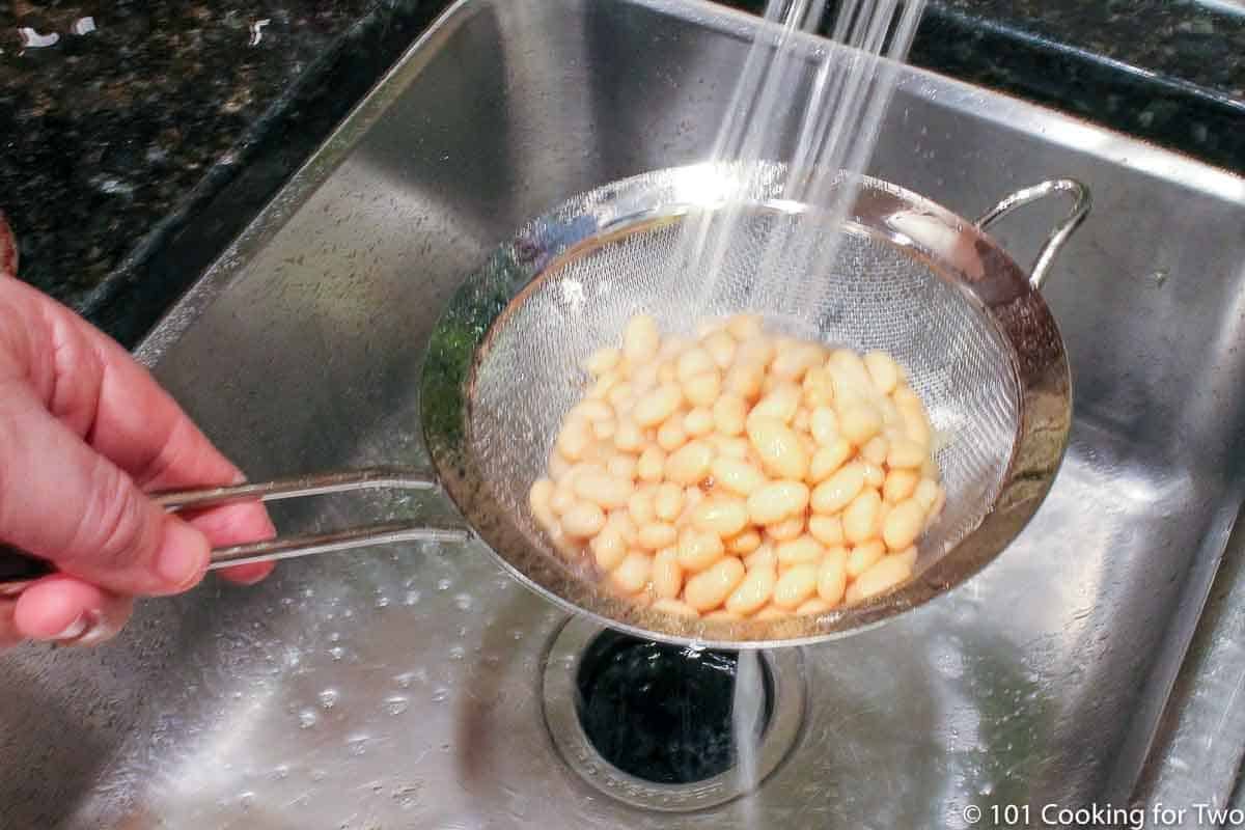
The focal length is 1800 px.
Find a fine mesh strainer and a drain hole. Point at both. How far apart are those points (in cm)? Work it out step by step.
Fine mesh strainer: pixel (855, 304), depth ≈ 69.8 cm
Drain hole: pixel (662, 709), depth ≈ 68.3 cm
Offset across the image ≈ 17.2 cm
Depth offset = 69.8 − 68.3 = 1.5 cm
Total distance = √(offset across the image² + depth offset²) = √(17.2² + 1.5²) = 17.3 cm
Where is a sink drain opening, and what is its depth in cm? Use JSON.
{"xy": [667, 717], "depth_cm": 68.1}
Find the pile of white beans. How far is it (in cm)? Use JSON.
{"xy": [742, 472], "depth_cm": 63.6}
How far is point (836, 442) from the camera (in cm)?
63.8
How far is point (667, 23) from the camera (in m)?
0.753
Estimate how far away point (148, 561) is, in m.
0.545
